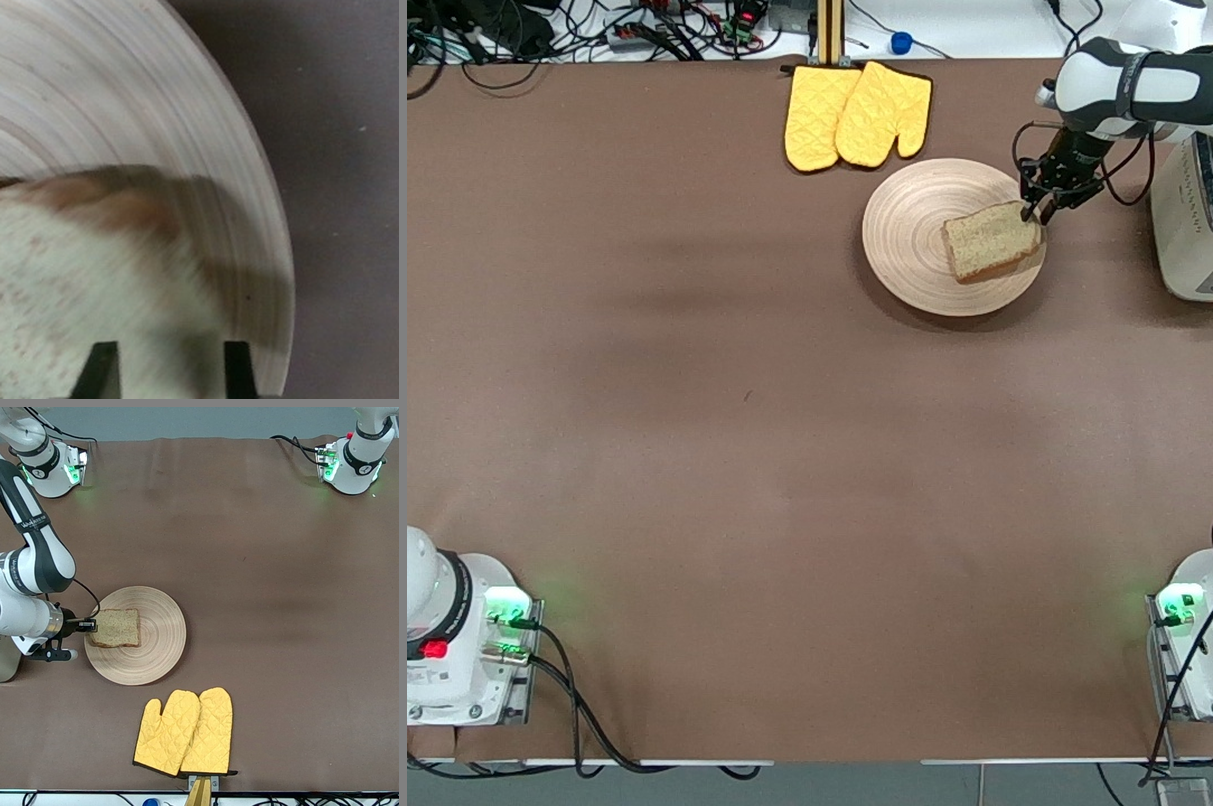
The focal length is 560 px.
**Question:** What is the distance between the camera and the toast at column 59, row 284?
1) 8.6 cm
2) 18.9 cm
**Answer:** 2

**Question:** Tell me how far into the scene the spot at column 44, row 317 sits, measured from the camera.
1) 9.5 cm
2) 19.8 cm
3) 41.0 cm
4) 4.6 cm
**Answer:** 2

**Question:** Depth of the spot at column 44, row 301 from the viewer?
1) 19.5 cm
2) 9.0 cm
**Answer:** 1

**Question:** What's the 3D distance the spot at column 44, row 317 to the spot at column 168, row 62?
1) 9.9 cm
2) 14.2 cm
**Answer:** 1

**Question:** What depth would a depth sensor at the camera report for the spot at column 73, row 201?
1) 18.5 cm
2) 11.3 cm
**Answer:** 1

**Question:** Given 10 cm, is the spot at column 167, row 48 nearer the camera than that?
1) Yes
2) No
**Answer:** 2

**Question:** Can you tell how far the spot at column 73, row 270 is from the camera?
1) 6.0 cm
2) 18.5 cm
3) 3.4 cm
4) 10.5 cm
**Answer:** 2

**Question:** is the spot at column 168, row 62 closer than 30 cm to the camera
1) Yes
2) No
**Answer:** 1

